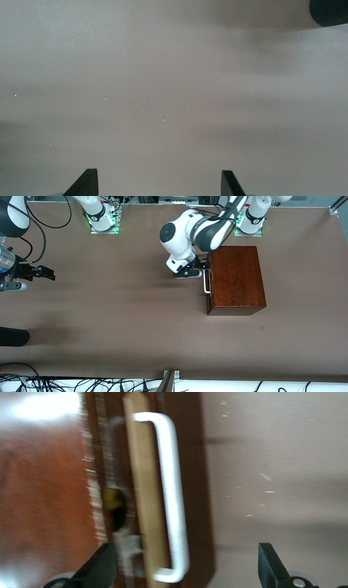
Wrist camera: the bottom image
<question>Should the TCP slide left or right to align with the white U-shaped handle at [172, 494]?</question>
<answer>left</answer>
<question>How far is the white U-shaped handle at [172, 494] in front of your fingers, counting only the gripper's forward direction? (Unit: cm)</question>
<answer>5.0</answer>
